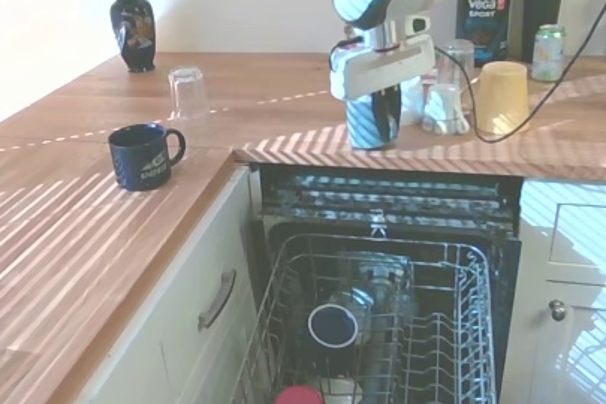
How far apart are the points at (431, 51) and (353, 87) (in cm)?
16.5
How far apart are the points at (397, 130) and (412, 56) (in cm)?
13.3
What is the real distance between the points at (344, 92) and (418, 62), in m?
0.154
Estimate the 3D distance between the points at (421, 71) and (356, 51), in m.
0.140
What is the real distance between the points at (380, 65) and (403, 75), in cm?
5.2
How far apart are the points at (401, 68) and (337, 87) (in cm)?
12.4
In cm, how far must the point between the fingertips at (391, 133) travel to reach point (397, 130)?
1.4
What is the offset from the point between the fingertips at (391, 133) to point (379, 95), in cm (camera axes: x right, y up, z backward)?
-3.0, 6.6, 4.5
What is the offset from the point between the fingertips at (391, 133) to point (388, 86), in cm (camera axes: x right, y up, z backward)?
-1.4, 8.2, 4.2
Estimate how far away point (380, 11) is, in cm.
81.1
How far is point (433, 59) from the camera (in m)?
1.034
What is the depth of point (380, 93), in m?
1.010
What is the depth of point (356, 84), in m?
0.975
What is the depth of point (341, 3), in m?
0.837
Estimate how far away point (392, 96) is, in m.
1.023
